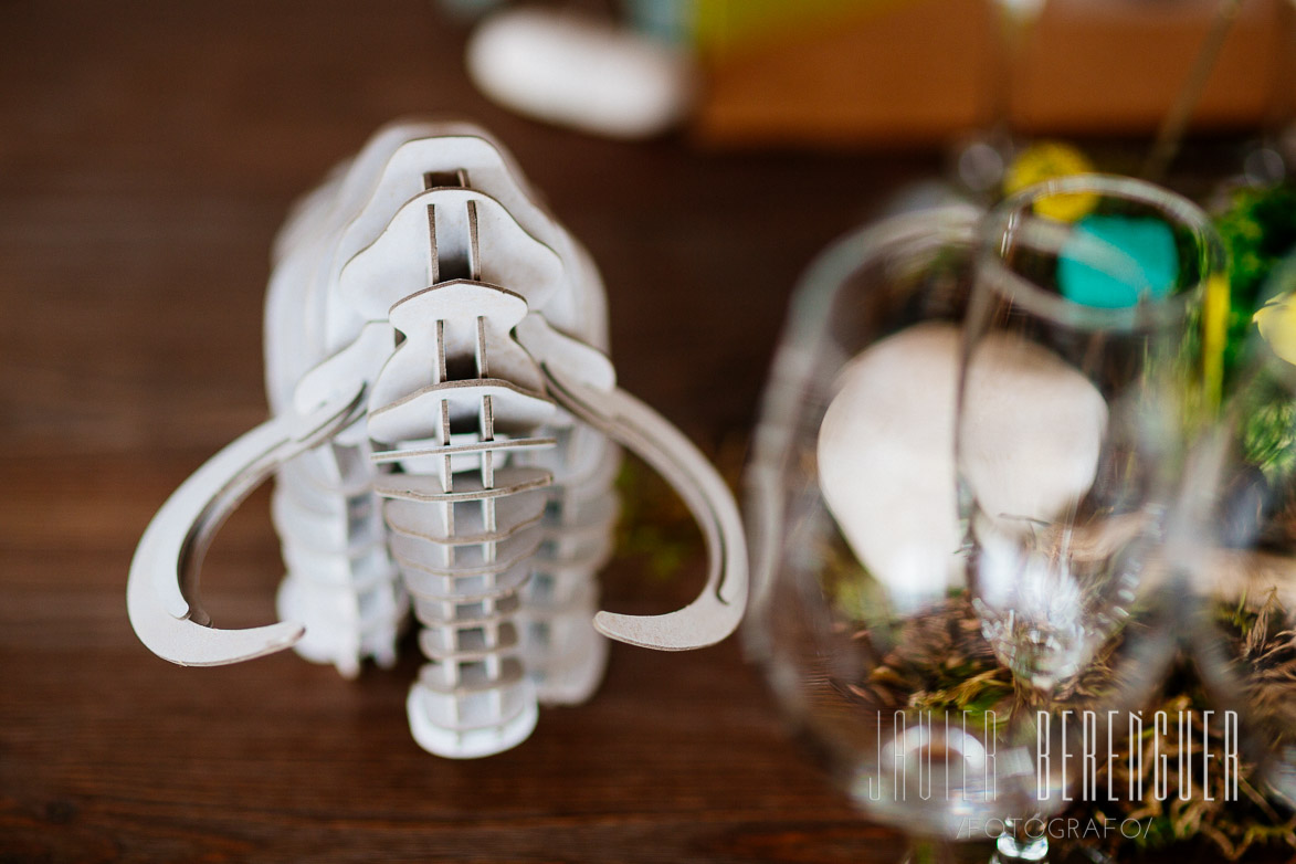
**Could you tell me whether the laser-cut wooden figurine would fit into a gap 5 centimetres wide?**
no

**Looking at the picture, what's the actual width of the curved wooden tusk at 698,501 (cm)? Just the number.**
3.8

**How wide does the hand have to open to take the white stone at 919,449 (cm)? Just the number.**
6.9

**So how long's the glass rim at 1083,311 (cm)? Just the number.**
5.2

**Checking: how far is the curved wooden tusk at 698,501 from my camera right now (cm)? Just the number.**
29.8

